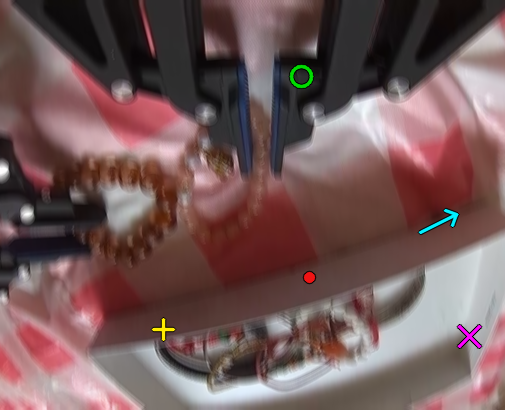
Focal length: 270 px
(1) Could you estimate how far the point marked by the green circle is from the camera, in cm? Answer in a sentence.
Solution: The distance between the lens and the point marked by the green circle is 7.4cm.
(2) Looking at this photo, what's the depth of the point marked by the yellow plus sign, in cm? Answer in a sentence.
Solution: From where the picture was taken, the point marked by the yellow plus sign is about 13.7cm away.
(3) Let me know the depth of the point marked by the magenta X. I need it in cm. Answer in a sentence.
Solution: Looking through the camera, the point marked by the magenta X is about 17.3cm away.
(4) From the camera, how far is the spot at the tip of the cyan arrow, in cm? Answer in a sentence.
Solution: The estimated depth of the spot at the tip of the cyan arrow from the camera is 13.8cm.
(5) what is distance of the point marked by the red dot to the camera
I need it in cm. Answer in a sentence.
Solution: The estimated depth of the point marked by the red dot from the camera is 13.8cm.
